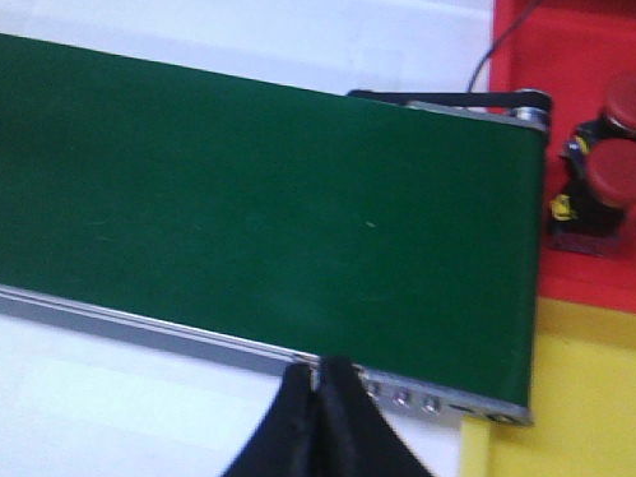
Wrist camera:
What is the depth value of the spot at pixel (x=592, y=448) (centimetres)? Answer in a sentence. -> The spot at pixel (x=592, y=448) appears at a camera distance of 34.4 cm.
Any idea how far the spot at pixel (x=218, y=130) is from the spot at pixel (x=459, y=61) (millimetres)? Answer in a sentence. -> The straight-line distance between the spot at pixel (x=218, y=130) and the spot at pixel (x=459, y=61) is 202 mm.
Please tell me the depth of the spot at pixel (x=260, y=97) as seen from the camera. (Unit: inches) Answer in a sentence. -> Looking through the camera, the spot at pixel (x=260, y=97) is about 14.0 in away.
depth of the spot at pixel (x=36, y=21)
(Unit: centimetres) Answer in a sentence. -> From the lens, the spot at pixel (x=36, y=21) is about 47.2 cm away.
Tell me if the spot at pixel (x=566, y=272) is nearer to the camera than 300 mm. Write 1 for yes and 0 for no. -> 0
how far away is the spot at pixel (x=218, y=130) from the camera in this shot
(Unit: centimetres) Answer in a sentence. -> From the viewpoint of this photo, the spot at pixel (x=218, y=130) is 34.6 cm away.
